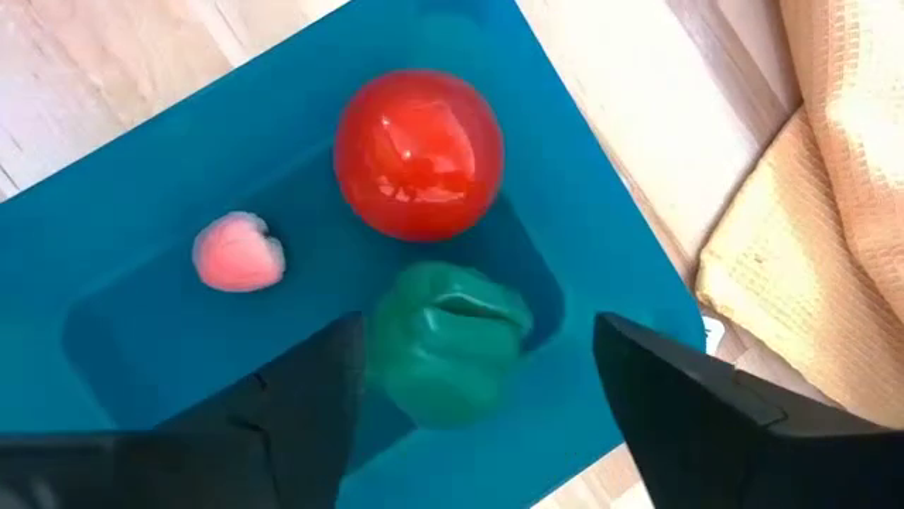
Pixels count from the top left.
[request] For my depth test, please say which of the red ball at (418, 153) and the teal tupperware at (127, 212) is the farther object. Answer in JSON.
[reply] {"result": "teal tupperware"}
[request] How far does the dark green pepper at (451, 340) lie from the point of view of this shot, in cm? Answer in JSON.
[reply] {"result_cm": 12.8}
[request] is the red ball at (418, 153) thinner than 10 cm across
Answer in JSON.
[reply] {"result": true}
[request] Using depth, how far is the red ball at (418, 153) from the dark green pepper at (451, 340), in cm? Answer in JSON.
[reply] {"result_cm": 5.2}
